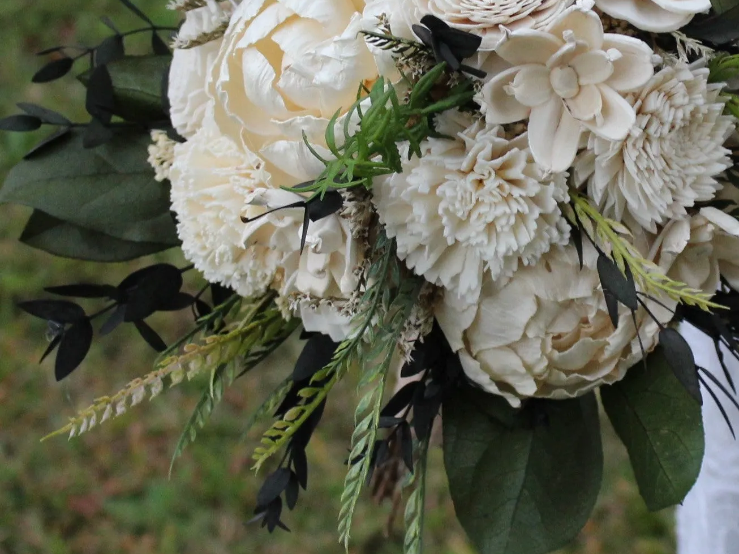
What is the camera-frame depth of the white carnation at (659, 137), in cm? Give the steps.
Opposite edges: (596, 206), (718, 86)
True span parallel to the image plane ~ 5.3 cm
Span in the image = sqrt((718 - 596)**2 + (206 - 86)**2) = 171 px
Focal length ~ 3150 px
Depth = focal length * true span / span in the image = 3150 * 5.3 / 171 = 97.6 cm
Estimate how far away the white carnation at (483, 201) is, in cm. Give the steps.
Opposite edges: (415, 272), (564, 175)
True span parallel to the image plane ~ 5.5 cm
Span in the image = sqrt((564 - 415)**2 + (272 - 175)**2) = 178 px
Depth = focal length * true span / span in the image = 3150 * 5.5 / 178 = 97.3 cm
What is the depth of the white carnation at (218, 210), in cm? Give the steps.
Opposite edges: (210, 112), (229, 287)
True span parallel to the image plane ~ 5.6 cm
Span in the image = sqrt((229 - 210)**2 + (287 - 112)**2) = 176 px
Depth = focal length * true span / span in the image = 3150 * 5.6 / 176 = 100.2 cm
